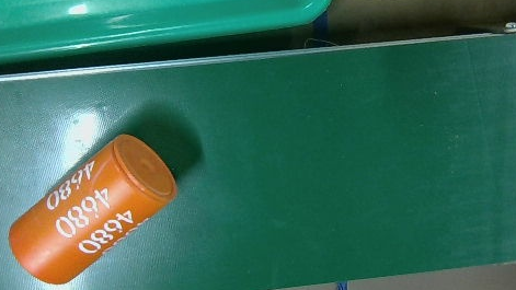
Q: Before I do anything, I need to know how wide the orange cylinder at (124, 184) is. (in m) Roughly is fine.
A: 0.04
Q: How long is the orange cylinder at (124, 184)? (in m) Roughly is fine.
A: 0.09
